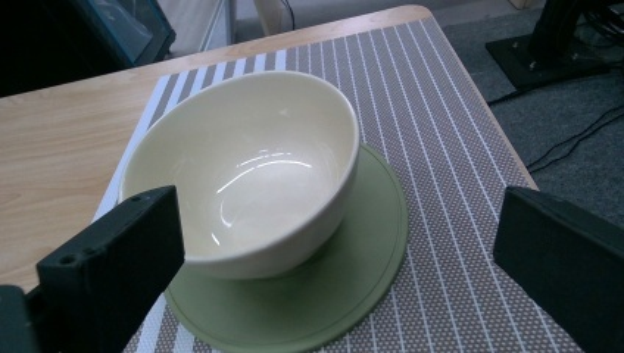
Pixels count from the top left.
[request] How far is the bowl seen at [243, 172] from me, looking through this camera in centimetres? Tell me briefly.
[reply] 22.0 cm from the camera.
[request] What's the distance to the spot at [177, 314] from the camera position in centimetres? Tell me briefly.
[reply] About 17.9 cm from the camera.
[request] In terms of depth, which comes first from the camera: the spot at [112, 71] or the spot at [607, 156]? Answer in a sentence.
[reply] The spot at [607, 156] is closer.
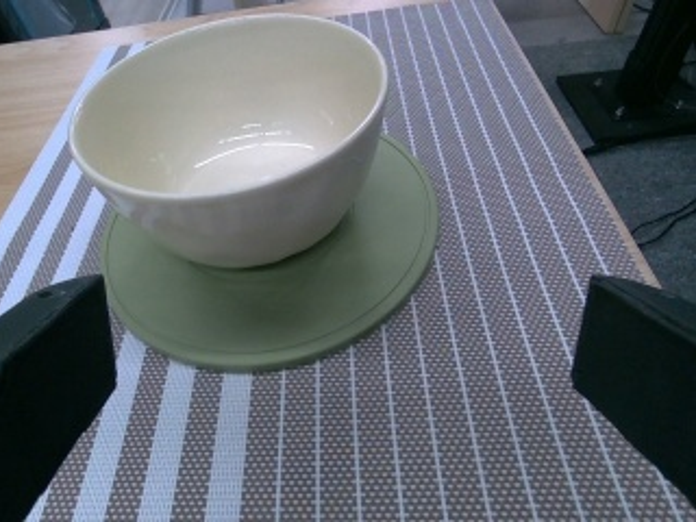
[request] How far is the green saucer seen at [355, 294] from me, looking through this camera in centimetres? Tell me briefly.
[reply] 19.2 cm from the camera.
[request] What's the distance to the bowl seen at [231, 135] from the camera position in centimetres? Tell me briefly.
[reply] About 23.7 cm from the camera.
[request] In terms of depth, which comes first from the camera: the spot at [616, 170] or the spot at [533, 216]? Answer in a sentence.
[reply] The spot at [533, 216] is closer.
